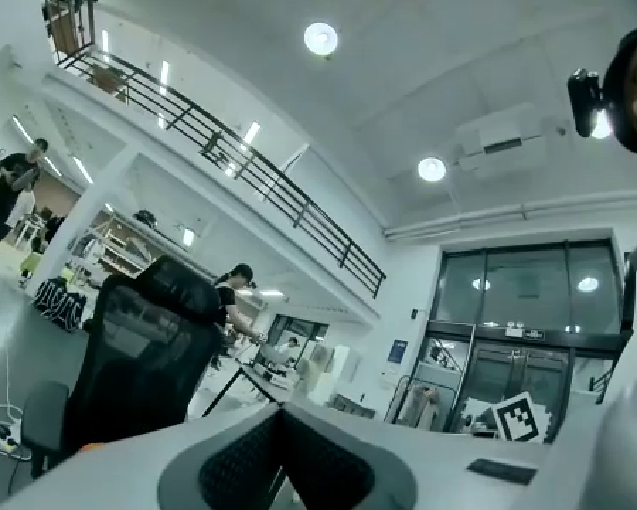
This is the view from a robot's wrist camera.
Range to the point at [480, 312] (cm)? 354.7
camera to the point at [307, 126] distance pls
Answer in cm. 429.6
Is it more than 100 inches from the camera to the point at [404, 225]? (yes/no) yes
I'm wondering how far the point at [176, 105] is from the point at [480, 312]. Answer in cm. 646.5
